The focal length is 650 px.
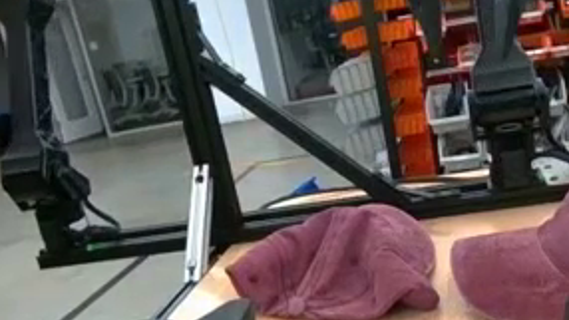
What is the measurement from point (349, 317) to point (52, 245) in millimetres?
532

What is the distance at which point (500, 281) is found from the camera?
497mm

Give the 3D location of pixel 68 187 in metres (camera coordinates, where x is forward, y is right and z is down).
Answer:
(0.904, -0.290, 0.040)

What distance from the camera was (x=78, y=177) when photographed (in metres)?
0.92

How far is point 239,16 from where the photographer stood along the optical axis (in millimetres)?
5654

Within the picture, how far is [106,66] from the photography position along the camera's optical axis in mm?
5903

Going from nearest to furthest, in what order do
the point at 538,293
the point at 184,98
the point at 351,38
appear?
the point at 538,293 < the point at 184,98 < the point at 351,38

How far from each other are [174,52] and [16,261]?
4257mm

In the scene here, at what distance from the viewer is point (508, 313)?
48.2 cm

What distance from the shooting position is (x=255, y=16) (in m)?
5.63

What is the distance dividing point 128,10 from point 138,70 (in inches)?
19.82

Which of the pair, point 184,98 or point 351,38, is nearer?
point 184,98

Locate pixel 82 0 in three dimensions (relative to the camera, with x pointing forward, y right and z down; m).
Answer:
(5.864, -1.718, -1.353)

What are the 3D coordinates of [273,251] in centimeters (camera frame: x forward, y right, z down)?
(62.5, -0.9, 9.0)

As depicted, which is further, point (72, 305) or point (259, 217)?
point (72, 305)

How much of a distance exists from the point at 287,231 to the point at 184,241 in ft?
0.90

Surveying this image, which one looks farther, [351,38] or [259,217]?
[351,38]

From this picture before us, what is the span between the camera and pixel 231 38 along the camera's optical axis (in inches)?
223.28

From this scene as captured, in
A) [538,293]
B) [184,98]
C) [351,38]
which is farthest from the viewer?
[351,38]

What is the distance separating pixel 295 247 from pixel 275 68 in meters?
5.08

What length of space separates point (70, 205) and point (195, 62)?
0.28m

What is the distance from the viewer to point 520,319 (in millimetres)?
476

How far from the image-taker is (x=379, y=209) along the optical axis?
62.9 centimetres
